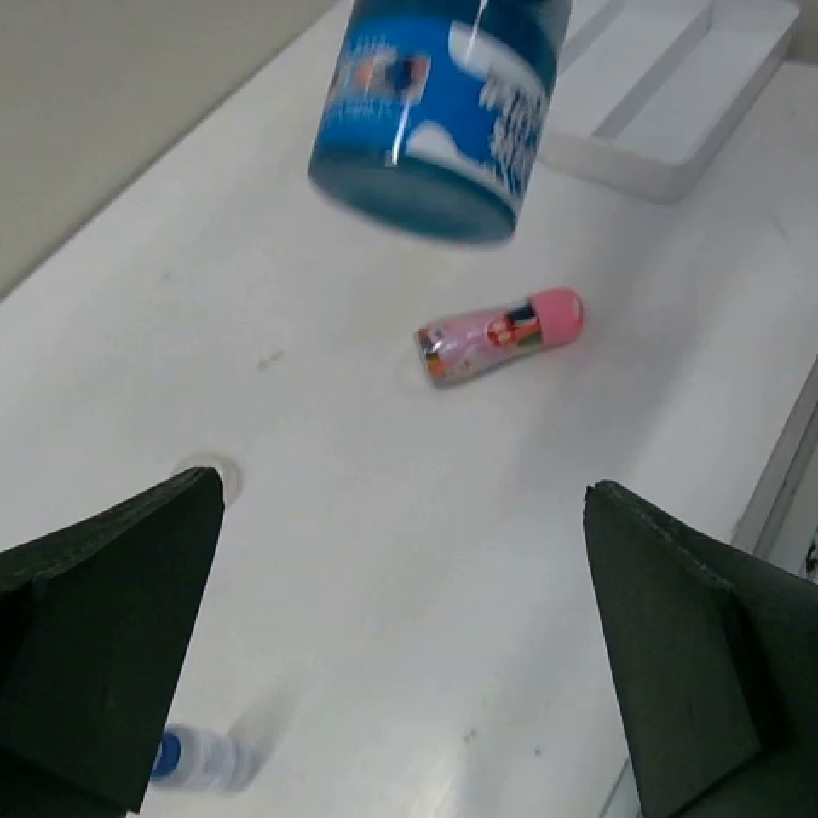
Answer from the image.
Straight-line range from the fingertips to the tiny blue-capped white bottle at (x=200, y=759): 28.2 centimeters.
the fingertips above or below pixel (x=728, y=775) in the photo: Above.
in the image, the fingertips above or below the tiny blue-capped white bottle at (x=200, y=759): Above.
